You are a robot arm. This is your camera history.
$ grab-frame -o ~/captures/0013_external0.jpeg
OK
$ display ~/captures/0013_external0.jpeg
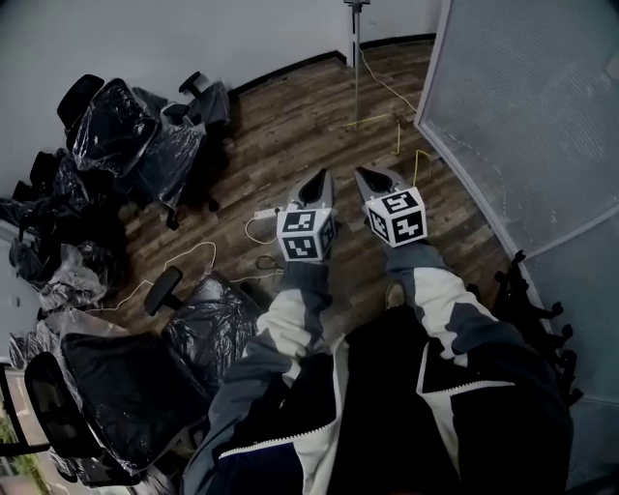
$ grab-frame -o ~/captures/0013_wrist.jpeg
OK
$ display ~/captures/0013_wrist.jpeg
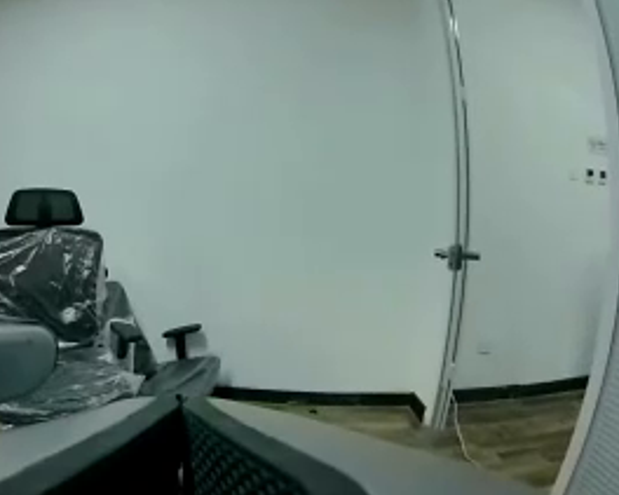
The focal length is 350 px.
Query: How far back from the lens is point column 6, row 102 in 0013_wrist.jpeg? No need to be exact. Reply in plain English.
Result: Roughly 5 feet.
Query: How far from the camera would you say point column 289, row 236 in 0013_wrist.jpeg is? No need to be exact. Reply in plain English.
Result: Close to 6 feet.
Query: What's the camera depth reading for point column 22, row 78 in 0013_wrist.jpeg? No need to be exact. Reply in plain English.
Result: The depth is 5 feet.
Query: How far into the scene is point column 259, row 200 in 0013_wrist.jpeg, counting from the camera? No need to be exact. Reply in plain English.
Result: It's 6 feet away.
